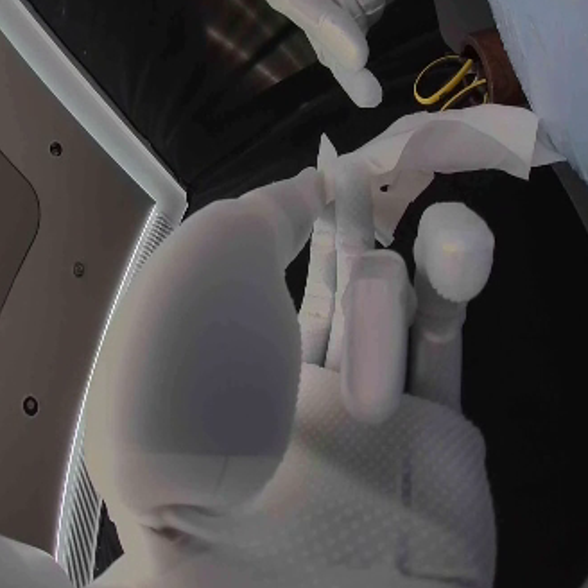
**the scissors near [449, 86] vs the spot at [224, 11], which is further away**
the spot at [224, 11]

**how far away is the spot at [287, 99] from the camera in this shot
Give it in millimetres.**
1003 millimetres

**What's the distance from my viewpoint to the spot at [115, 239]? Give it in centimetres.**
108.7 centimetres

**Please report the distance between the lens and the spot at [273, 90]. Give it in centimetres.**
97.4 centimetres

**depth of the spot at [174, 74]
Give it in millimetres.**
919 millimetres

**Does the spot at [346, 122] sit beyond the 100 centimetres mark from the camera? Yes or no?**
no

